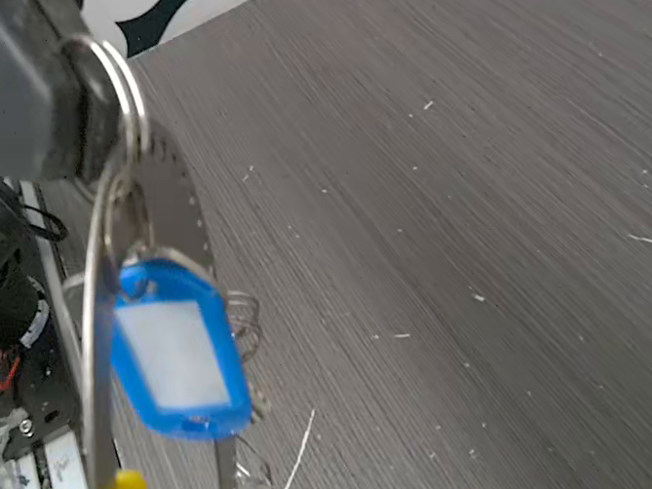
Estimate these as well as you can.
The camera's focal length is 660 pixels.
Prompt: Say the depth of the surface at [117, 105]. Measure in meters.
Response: 0.090 metres.

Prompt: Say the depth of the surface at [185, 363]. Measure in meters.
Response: 0.112 metres.

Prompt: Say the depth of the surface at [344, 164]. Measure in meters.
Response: 0.549 metres.

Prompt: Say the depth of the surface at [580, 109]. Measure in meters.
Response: 0.554 metres.

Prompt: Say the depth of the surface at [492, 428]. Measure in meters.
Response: 0.423 metres.

